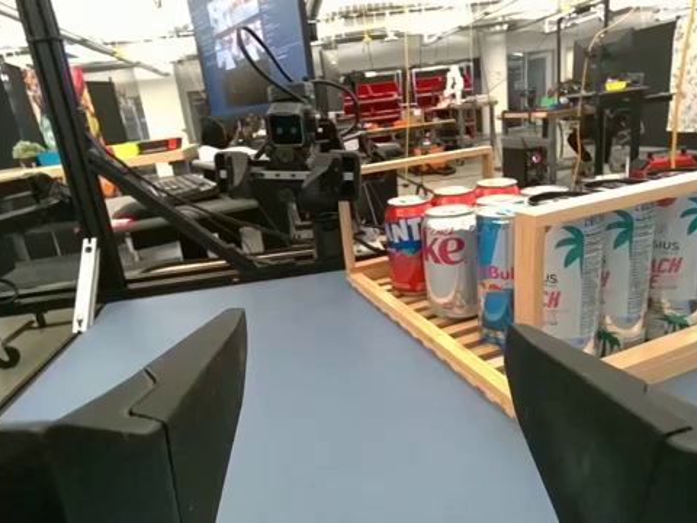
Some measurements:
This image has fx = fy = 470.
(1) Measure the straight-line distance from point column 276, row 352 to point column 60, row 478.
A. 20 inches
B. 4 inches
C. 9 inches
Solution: A
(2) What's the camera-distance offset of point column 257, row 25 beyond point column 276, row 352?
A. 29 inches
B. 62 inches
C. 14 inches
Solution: A
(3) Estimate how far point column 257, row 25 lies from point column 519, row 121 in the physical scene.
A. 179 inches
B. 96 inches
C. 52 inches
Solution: A
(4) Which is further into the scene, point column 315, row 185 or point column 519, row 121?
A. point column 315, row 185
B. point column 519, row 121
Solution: B
